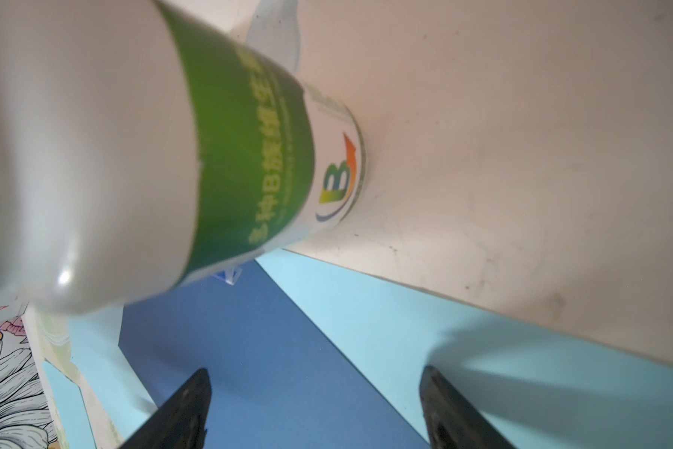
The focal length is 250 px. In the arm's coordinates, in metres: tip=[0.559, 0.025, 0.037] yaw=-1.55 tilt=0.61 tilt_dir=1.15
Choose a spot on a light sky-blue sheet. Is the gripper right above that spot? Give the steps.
Light sky-blue sheet: pixel (389, 322)
Where the gripper would land: (347, 338)
Offset right in the image ≈ 0.018 m
Offset up in the image ≈ 0.014 m
Image right, in the arm's axes = (cos(yaw), sin(yaw)) = (cos(-1.55), sin(-1.55)) = (0.021, -1.000)
Image up, in the arm's axes = (-sin(yaw), cos(yaw)) = (1.000, 0.021)
Move = offset right · image right + offset up · image up = 0.018 · (0.021, -1.000) + 0.014 · (1.000, 0.021) = (0.014, -0.018) m
New position = tip + move = (0.559, 0.025) + (0.014, -0.018) = (0.573, 0.007) m
Distance to move = √(0.014² + (-0.018)²) = 0.023 m
Lined up (within 0.02 m)? 0.023 ≥ 0.02, so no
